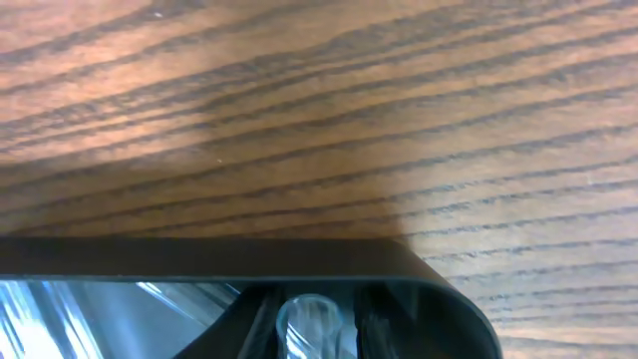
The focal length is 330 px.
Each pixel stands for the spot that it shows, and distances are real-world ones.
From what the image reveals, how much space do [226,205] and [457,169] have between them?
80mm

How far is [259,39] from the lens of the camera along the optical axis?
0.106m

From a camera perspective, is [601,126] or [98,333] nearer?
[601,126]

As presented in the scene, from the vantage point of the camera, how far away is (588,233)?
0.108 m

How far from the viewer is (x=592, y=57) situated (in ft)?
0.330

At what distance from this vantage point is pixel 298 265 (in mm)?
92

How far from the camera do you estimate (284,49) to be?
0.106 metres

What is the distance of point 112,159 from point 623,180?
17.3cm

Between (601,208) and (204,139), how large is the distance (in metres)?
0.135

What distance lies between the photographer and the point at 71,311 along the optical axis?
12.4 cm

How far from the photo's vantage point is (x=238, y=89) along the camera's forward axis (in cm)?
10.8

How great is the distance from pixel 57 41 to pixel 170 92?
0.043m

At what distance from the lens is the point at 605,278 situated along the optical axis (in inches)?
4.35

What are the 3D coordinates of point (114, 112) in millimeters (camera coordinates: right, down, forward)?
(-71, -25, 113)

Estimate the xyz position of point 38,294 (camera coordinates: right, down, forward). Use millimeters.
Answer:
(-106, 42, 123)
